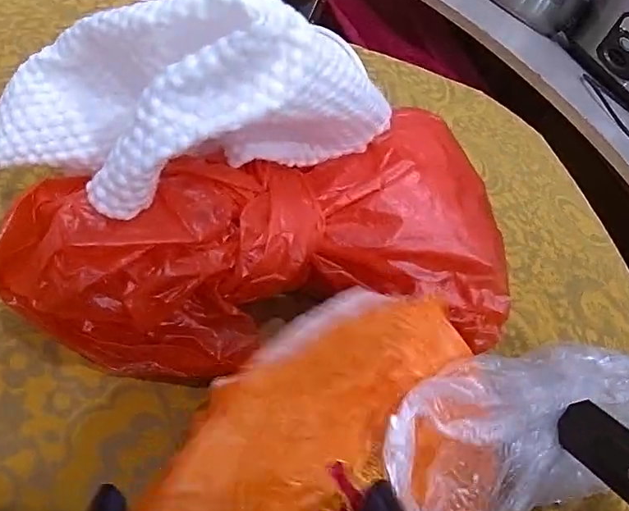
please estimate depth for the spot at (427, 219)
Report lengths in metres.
0.151 m.
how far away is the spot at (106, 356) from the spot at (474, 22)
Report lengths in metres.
0.565 m.
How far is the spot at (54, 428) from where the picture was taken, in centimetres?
11.5 cm.
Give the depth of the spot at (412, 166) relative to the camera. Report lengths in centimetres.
15.7 cm.
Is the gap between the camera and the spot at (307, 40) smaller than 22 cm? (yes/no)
Yes.
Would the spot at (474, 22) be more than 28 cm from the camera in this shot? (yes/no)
Yes.
